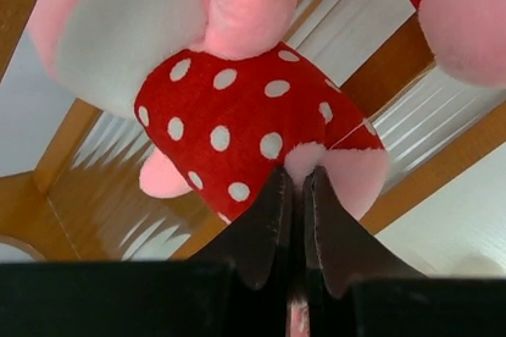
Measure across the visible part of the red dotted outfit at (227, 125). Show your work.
True size ~ 6.1 cm
Endpoints: (166, 155), (325, 79)
Size in pixels = sqrt((325 - 166)**2 + (155 - 79)**2) = 176 px
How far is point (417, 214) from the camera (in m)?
0.358
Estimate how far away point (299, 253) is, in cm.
10.6
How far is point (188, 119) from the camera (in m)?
0.155
